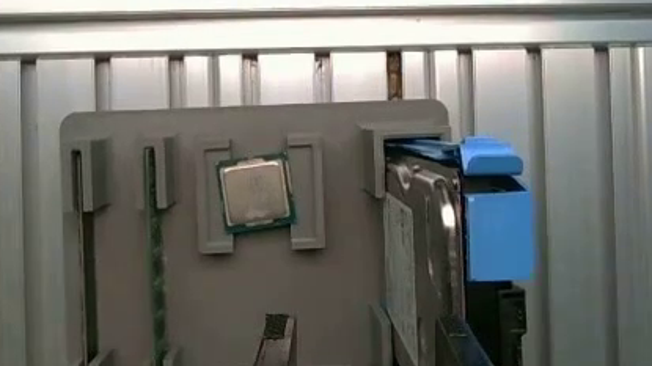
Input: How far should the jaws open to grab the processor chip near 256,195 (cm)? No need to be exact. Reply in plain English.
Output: To grasp the processor chip near 256,195, the gripper must open about 4 cm.
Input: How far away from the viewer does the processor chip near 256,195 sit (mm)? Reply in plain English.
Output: The estimated depth of the processor chip near 256,195 from the camera is 320 mm.
